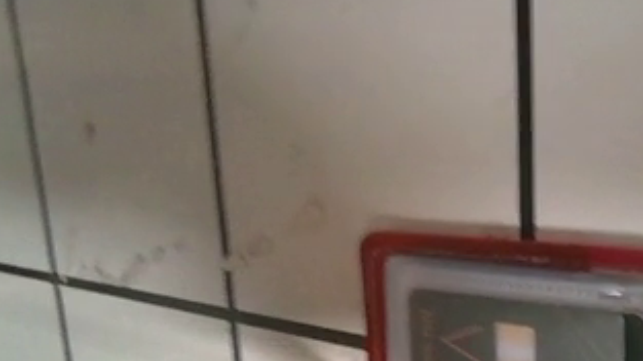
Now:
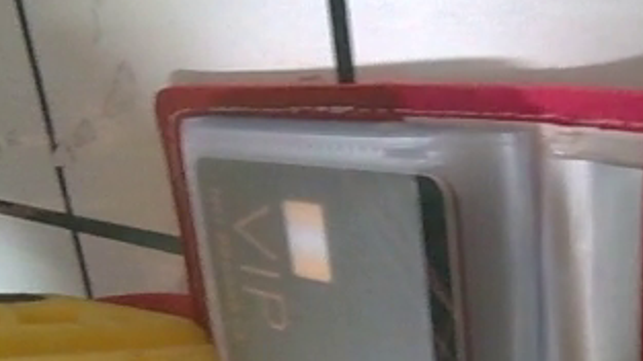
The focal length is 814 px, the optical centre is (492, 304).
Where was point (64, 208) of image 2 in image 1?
[227, 303]
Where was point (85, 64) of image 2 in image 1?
[273, 196]
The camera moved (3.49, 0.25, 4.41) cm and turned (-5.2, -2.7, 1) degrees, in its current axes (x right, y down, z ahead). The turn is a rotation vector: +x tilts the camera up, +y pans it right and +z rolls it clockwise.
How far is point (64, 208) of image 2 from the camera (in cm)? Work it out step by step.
In image 1: (227, 303)
Lens distortion: small
Corrected for the turn = (227, 303) rotated by (5.2, 2.7, -1) degrees = (267, 234)
Shift in x = 267 - 64 = 203 px
Pixels from centre = 267 - 492 = -225 px
Depth = (focal length · move right - pixels from centre · move ahead) / shift = (814 · 3.49 - (-225) · 4.41) / 203 = (2840.86 - (-992.25)) / 203 = 3833.11 / 203 = 18.9 cm
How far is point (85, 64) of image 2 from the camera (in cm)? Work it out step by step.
In image 1: (273, 196)
Lens distortion: small
Corrected for the turn = (273, 196) rotated by (5.2, 2.7, -1) degrees = (308, 125)
Shift in x = 308 - 85 = 223 px
Pixels from centre = 308 - 492 = -184 px
Depth = (focal length · move right - pixels from centre · move ahead) / shift = (814 · 3.49 - (-184) · 4.41) / 223 = (2840.86 - (-811.44)) / 223 = 3652.3 / 223 = 16.4 cm
